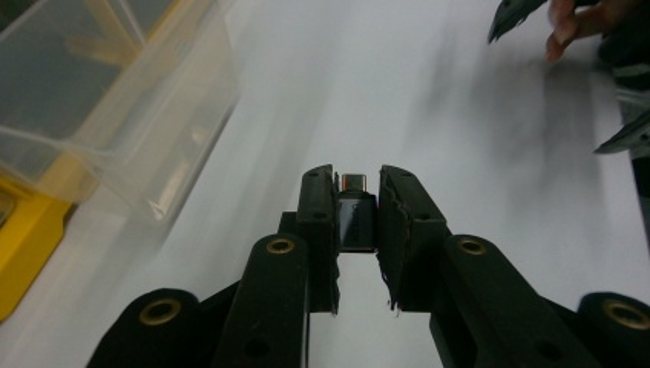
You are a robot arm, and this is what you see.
* **the small dark adapter at x=356, y=220 distance from lens:** 9 cm.
* **foreground pick, the drawer at x=115, y=98 vs pixel x=307, y=279:** Pixel x=307, y=279.
* **pixel x=313, y=78 camera range:** 26 cm.
* **camera depth of pixel x=186, y=273:** 19 cm.
* **depth at pixel x=379, y=52:** 28 cm.
* **pixel x=319, y=80 depth:** 26 cm.
